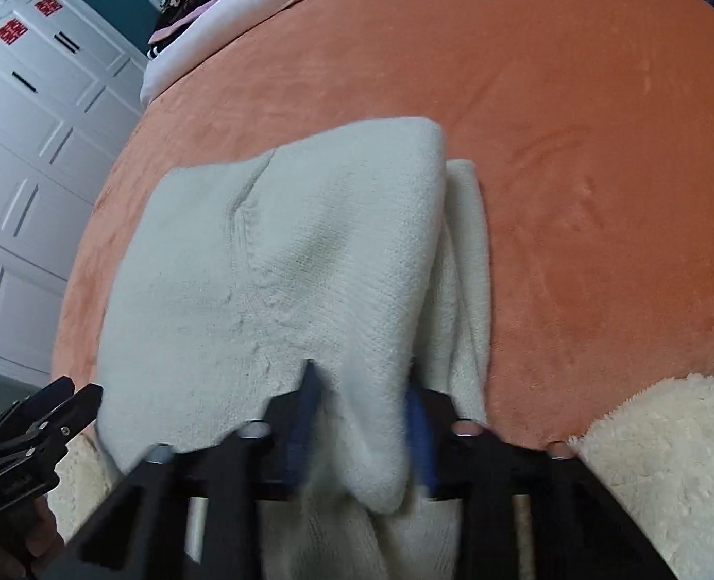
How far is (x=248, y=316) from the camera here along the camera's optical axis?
0.479 feet

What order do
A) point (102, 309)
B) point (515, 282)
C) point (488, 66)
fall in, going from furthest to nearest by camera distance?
point (102, 309) > point (488, 66) > point (515, 282)

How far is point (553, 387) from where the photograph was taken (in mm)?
108

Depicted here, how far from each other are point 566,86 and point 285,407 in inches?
9.99

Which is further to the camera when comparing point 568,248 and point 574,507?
point 568,248

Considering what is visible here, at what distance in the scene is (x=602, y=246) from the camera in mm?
116

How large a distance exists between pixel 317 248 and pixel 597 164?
15.9cm

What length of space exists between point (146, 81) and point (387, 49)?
3.305 ft

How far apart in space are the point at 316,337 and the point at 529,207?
0.120 metres

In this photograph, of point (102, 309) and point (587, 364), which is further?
point (102, 309)

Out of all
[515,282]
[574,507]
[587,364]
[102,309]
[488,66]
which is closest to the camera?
[574,507]

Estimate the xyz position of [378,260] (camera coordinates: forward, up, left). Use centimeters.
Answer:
(11.6, 1.1, -0.8)

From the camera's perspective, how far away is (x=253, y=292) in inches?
5.83

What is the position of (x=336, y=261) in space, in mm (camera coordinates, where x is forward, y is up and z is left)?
(131, 12, 9)

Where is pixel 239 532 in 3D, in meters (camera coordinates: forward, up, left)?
(0.045, -0.046, 0.022)

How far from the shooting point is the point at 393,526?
10.2 centimetres

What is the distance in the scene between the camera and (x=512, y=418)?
0.111 metres

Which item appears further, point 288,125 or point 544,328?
point 288,125

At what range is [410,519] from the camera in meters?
0.100

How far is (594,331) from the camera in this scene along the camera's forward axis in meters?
0.107

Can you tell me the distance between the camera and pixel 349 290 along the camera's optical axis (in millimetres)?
122

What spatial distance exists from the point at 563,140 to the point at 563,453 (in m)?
0.167

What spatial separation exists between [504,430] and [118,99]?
81.99 inches
